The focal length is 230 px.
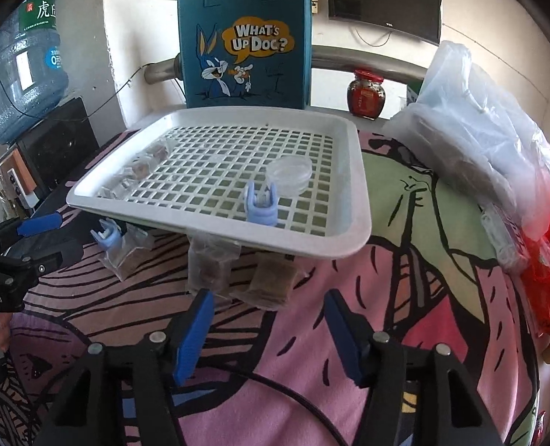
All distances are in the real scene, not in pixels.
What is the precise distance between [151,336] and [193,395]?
0.06m

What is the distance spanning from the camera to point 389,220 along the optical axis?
0.19m

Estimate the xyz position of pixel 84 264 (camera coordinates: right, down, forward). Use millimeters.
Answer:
(-183, 37, 157)

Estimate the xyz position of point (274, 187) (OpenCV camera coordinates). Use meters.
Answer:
(0.000, -0.028, 0.177)

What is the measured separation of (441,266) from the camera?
0.15 m

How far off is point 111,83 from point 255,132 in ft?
1.34

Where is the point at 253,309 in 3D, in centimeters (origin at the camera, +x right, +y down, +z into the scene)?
(-1.4, 5.6, 13.8)

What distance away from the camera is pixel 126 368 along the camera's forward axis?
0.179ft

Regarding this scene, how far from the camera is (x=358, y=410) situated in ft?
0.29

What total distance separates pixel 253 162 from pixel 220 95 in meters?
0.27

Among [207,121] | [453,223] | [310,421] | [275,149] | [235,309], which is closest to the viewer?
[310,421]

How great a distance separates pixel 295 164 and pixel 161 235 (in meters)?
0.14

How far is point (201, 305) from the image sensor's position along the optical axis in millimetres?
96

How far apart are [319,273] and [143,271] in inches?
5.41

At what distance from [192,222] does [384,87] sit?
487 millimetres

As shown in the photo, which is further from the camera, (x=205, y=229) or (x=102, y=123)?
(x=102, y=123)

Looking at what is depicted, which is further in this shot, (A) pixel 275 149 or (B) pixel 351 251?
(A) pixel 275 149

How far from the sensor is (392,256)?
164 millimetres

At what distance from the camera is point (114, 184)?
19.4 cm

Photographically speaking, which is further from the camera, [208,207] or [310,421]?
[208,207]

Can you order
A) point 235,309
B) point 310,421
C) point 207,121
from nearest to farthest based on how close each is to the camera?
point 310,421 < point 235,309 < point 207,121

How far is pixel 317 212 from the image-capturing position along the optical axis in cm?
18.6

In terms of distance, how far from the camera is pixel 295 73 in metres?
0.35
